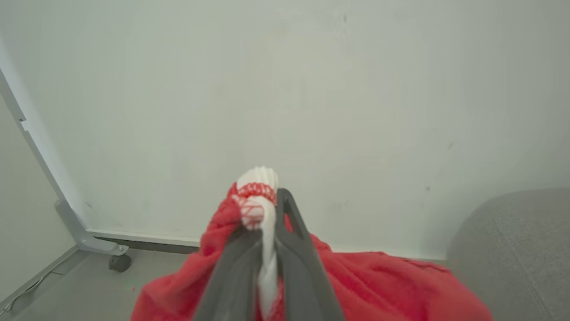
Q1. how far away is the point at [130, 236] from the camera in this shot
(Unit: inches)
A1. About 34.6 in

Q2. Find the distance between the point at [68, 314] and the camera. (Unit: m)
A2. About 0.695 m

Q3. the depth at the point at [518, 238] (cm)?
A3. About 31.1 cm

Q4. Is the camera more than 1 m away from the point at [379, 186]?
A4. No

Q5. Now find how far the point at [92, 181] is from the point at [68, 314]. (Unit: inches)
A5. About 15.6 in

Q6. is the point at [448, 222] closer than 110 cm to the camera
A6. Yes

